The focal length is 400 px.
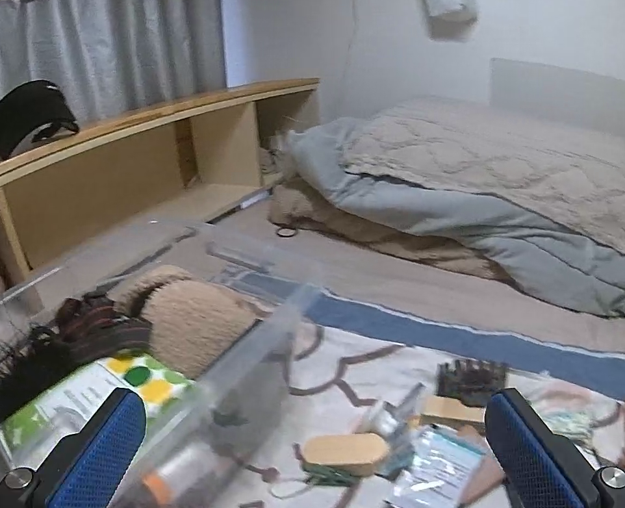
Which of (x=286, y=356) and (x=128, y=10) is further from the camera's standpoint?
(x=128, y=10)

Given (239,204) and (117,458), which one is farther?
(239,204)

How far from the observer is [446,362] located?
0.484 m

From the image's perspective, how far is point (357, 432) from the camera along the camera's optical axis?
0.410 meters

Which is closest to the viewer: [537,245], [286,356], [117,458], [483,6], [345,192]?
[117,458]

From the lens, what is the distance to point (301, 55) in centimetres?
124.0

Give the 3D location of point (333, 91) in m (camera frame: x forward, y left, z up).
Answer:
(1.245, -0.068, 0.533)

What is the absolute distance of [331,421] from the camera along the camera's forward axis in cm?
45.1

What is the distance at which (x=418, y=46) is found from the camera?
1.041 meters

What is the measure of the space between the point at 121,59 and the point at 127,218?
17.80 inches

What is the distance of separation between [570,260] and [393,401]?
1.412 ft

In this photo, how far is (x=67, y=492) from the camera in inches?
2.35

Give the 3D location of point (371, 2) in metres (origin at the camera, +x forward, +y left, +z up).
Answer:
(1.043, -0.175, 0.770)

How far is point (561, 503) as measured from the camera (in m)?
0.060

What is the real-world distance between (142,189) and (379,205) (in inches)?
26.39

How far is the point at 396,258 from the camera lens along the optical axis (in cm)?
81.6

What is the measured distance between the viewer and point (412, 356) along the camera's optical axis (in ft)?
1.639

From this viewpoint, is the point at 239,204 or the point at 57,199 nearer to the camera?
the point at 57,199

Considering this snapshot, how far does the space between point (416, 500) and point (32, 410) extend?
0.355 metres

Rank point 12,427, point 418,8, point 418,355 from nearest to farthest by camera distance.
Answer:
1. point 12,427
2. point 418,355
3. point 418,8

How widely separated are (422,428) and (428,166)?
54.0cm

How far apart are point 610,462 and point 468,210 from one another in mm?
501

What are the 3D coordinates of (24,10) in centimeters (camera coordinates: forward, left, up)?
(64.9, 69.6, 60.4)
